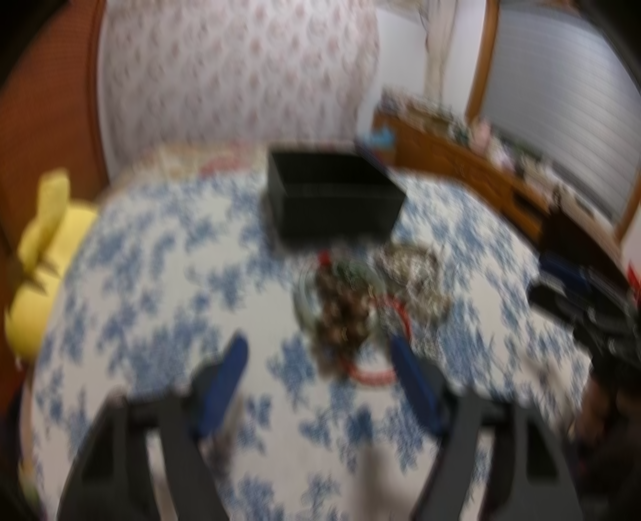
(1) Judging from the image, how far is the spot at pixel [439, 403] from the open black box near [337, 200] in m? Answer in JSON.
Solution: {"result_m": 0.186}
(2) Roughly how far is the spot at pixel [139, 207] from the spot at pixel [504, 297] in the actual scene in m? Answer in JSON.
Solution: {"result_m": 0.473}
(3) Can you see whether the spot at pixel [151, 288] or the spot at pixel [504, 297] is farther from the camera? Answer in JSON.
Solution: {"result": "spot at pixel [504, 297]"}
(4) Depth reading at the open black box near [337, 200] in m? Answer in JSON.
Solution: {"result_m": 0.216}
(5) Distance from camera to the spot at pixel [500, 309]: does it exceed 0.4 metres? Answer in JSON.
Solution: {"result": false}
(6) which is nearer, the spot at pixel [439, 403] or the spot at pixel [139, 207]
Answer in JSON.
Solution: {"result": "spot at pixel [439, 403]"}
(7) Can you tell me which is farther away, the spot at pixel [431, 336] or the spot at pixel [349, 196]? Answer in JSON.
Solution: {"result": "spot at pixel [349, 196]"}
